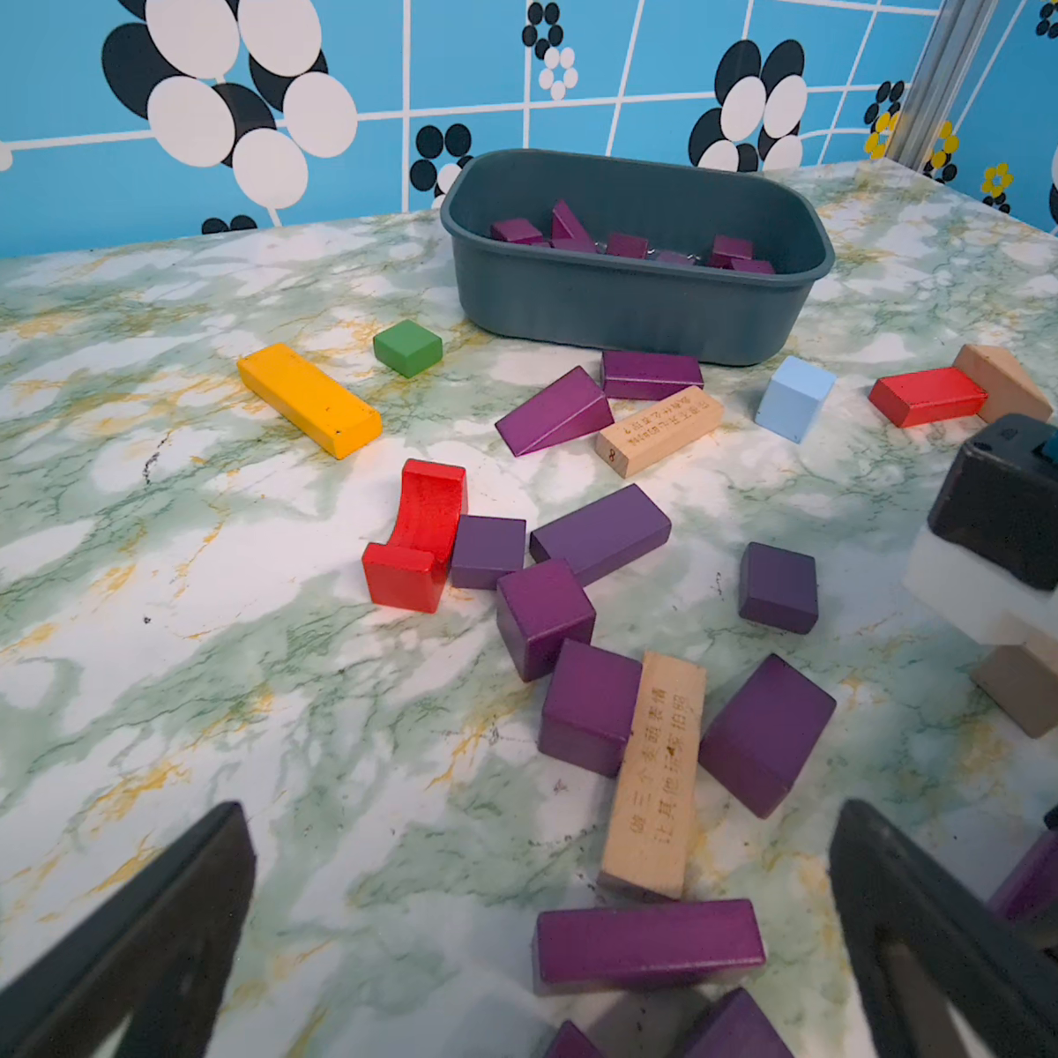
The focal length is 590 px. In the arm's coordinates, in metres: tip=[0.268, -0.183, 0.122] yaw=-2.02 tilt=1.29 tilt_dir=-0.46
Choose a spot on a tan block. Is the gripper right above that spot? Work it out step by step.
Tan block: at (651, 831)
Going straight down, the gripper lands at: (505, 984)
Gap right in the image ≈ 0.045 m
Gap up in the image ≈ 0.034 m
Image right, in the arm's axes = (cos(yaw), sin(yaw)) = (cos(-2.02), sin(-2.02)) = (-0.434, -0.901)
Image up, in the arm's axes = (-sin(yaw), cos(yaw)) = (0.901, -0.434)
Move = gap right · image right + gap up · image up = 0.045 · (-0.434, -0.901) + 0.034 · (0.901, -0.434) = (0.011, -0.055) m
New position = tip + move = (0.268, -0.183) + (0.011, -0.055) = (0.279, -0.238) m
Length of the move = √(0.011² + (-0.055)²) = 0.056 m
Lined up (within 0.02 m)? 0.056 ≥ 0.02, so no
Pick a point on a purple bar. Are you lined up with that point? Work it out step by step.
Purple bar: at (668, 945)
Going straight down, the gripper lands at: (505, 984)
Gap right in the image ≈ 0.043 m
Gap up in the image ≈ 0.004 m
Image right, in the arm's axes = (cos(yaw), sin(yaw)) = (cos(-2.02), sin(-2.02)) = (-0.434, -0.901)
Image up, in the arm's axes = (-sin(yaw), cos(yaw)) = (0.901, -0.434)
Move = gap right · image right + gap up · image up = 0.043 · (-0.434, -0.901) + 0.004 · (0.901, -0.434) = (-0.015, -0.040) m
New position = tip + move = (0.268, -0.183) + (-0.015, -0.040) = (0.253, -0.223) m
Length of the move = √((-0.015)² + (-0.040)²) = 0.043 m
Lined up (within 0.02 m)? 0.043 ≥ 0.02, so no
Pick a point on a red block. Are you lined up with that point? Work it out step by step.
Red block: at (938, 394)
Going straight down, the gripper lands at: (505, 984)
Gap right in the image ≈ 0.252 m
Gap up in the image ≈ 0.267 m
Image right, in the arm's axes = (cos(yaw), sin(yaw)) = (cos(-2.02), sin(-2.02)) = (-0.434, -0.901)
Image up, in the arm's axes = (-sin(yaw), cos(yaw)) = (0.901, -0.434)
Move = gap right · image right + gap up · image up = 0.252 · (-0.434, -0.901) + 0.267 · (0.901, -0.434) = (0.131, -0.343) m
New position = tip + move = (0.268, -0.183) + (0.131, -0.343) = (0.399, -0.526) m
Length of the move = √(0.131² + (-0.343)²) = 0.367 m
Lined up (within 0.02 m)? 0.367 ≥ 0.02, so no
